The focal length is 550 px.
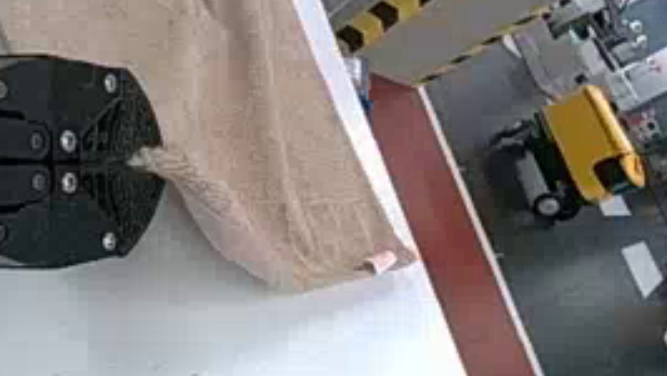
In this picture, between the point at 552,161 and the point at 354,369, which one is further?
the point at 552,161

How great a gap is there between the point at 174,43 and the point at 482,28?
2.433 m

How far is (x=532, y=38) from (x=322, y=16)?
6690mm

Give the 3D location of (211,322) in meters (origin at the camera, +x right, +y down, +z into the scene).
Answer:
(-0.066, 0.073, 0.304)

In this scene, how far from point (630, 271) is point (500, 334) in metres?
4.019

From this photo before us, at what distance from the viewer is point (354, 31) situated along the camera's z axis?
2299 mm

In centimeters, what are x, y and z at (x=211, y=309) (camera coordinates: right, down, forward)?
(-6.7, 6.7, 30.7)

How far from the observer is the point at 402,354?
42.0 centimetres

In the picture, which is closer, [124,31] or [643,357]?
[124,31]

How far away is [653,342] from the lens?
5.162 metres

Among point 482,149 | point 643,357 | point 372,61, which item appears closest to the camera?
point 372,61

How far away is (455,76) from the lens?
12.515 feet

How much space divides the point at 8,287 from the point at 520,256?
3.286 m

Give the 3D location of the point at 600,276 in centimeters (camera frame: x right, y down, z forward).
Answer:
(229.3, 76.2, 464.5)

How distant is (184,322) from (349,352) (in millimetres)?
132

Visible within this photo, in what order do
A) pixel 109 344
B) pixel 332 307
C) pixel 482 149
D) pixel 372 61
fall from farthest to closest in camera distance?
pixel 482 149
pixel 372 61
pixel 332 307
pixel 109 344

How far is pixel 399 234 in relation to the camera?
492 mm

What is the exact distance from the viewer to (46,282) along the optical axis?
24.8cm

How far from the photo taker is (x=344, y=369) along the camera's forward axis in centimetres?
36.6

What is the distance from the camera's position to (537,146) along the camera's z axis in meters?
3.882

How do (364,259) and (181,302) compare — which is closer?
(181,302)

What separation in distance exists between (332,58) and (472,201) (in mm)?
2627

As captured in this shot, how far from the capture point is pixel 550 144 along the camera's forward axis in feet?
12.607
